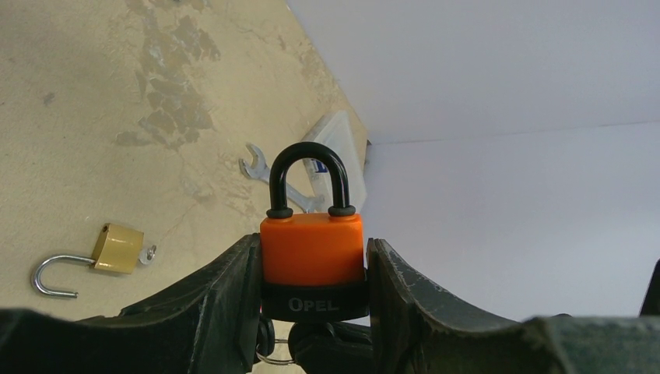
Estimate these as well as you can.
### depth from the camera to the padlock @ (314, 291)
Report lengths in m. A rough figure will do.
0.12 meters

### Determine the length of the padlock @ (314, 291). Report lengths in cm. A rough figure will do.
7 centimeters

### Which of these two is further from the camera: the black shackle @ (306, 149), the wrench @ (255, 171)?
the wrench

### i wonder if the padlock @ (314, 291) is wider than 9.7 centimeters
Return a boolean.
false

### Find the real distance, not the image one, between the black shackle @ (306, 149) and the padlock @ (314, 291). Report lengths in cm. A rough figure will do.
5 centimeters

